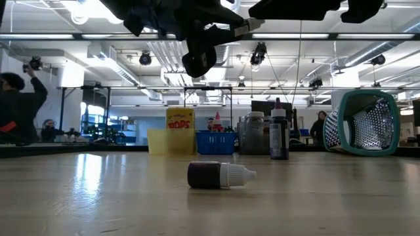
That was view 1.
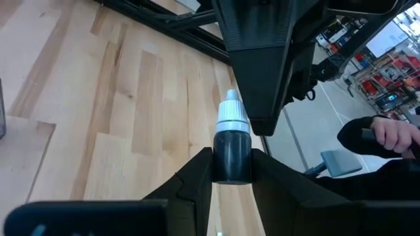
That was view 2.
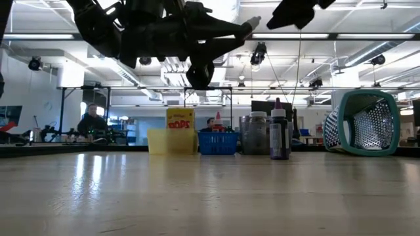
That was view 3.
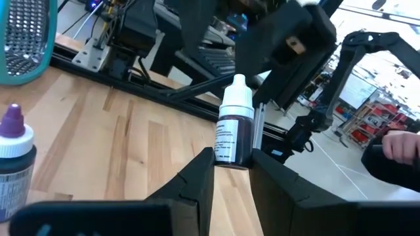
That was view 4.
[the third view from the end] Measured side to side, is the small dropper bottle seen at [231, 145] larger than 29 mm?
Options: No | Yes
No
